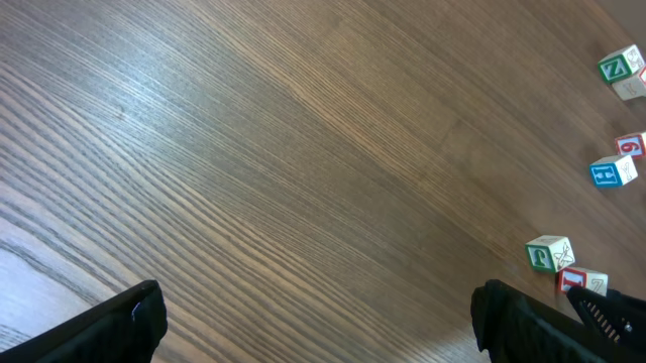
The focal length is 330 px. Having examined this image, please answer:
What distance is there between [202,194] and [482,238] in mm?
291

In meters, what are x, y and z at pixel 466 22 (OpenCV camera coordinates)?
(0.167, -0.187, 0.380)

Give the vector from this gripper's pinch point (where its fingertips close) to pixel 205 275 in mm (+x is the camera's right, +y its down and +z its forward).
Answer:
(-98, 44, 177)

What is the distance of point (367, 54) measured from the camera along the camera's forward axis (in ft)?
1.107

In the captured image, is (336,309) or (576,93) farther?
(576,93)

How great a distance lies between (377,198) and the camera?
1.063 ft

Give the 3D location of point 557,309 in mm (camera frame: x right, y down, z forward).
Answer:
(270, 147, 375)

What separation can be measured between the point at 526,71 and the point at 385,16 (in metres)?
0.194

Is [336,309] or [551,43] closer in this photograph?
[336,309]

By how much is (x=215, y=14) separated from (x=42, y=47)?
13.7cm

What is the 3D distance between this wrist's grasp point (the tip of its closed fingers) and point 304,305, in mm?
213

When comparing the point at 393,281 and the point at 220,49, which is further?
the point at 393,281

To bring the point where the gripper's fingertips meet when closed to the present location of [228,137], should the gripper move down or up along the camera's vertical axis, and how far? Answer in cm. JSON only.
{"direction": "up", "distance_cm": 7.3}

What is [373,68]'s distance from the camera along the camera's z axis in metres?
0.338

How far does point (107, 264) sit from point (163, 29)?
0.660 feet

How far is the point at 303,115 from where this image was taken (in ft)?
1.020

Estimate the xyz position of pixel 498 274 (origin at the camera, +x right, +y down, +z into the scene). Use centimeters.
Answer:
(19.0, 10.1, 35.6)

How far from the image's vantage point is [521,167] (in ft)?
1.247

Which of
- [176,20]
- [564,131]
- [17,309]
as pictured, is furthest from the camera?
[564,131]

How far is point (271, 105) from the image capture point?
0.993 feet

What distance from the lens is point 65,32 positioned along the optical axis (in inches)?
10.25

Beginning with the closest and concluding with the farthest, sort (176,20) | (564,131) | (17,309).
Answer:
(17,309), (176,20), (564,131)

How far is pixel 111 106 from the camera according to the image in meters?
0.264

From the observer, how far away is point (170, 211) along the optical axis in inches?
10.60

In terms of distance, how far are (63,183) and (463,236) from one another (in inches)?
14.49

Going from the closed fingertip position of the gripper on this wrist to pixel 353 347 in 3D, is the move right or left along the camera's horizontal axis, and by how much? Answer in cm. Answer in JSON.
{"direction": "right", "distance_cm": 2.9}

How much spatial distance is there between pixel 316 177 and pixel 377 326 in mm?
153
